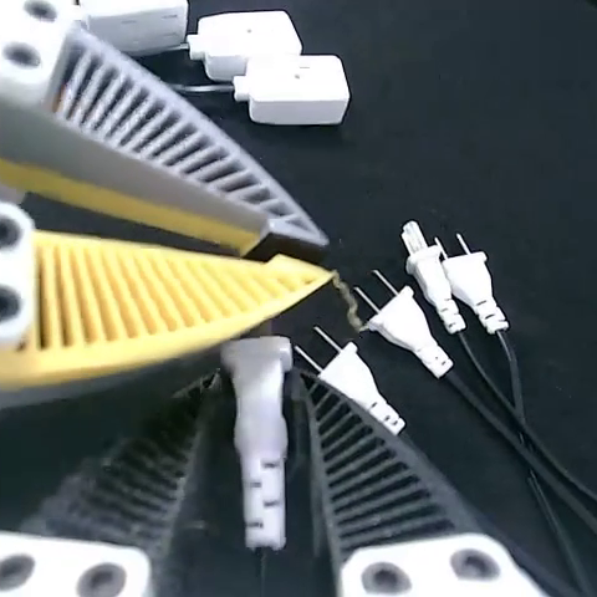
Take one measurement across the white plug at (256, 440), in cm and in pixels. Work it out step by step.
Real span ~ 4.4 cm
Opposite edges: (256, 338), (256, 547)
Apparent span = 547 - 338 = 209 px
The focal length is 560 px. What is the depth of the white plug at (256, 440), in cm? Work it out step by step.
Distance = focal length * real span / apparent span = 560 * 4.4 / 209 = 11.8 cm
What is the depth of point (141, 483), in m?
0.092
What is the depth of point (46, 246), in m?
0.090
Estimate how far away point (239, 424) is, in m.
0.120
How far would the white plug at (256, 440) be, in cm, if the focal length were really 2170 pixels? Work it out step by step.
Distance = focal length * real span / apparent span = 2170 * 4.4 / 209 = 45.7 cm
